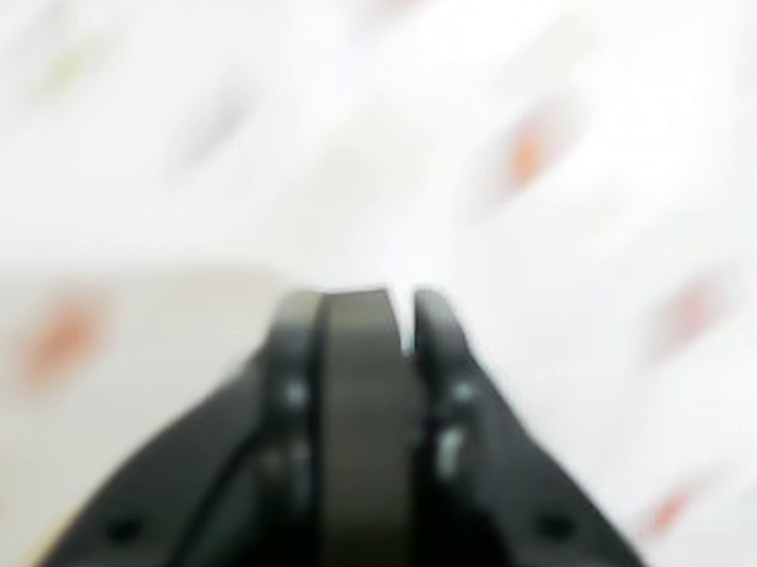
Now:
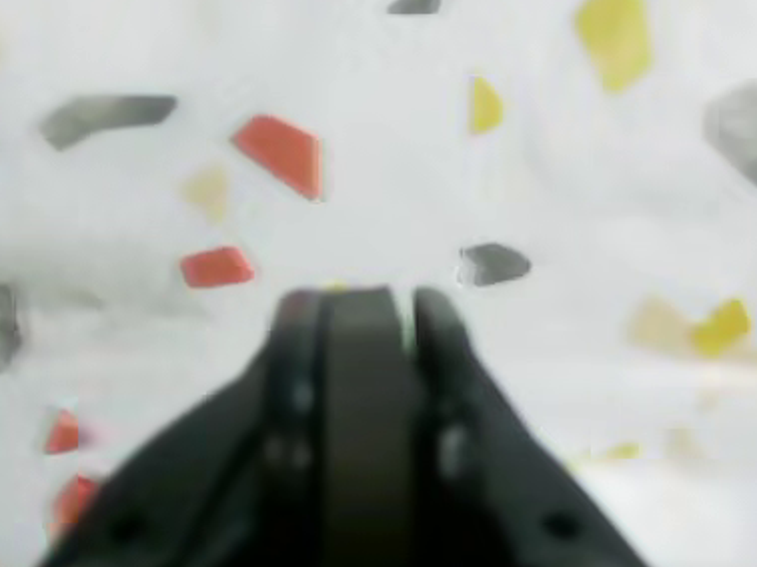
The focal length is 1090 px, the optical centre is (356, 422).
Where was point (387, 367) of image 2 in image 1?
on the gripper
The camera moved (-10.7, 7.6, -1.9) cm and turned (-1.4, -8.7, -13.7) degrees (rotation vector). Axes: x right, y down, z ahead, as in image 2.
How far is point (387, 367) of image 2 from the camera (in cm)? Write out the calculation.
Match in image 1: it moves with the camera, so can't triangulate
Depth by eye ≈ 10.5 cm
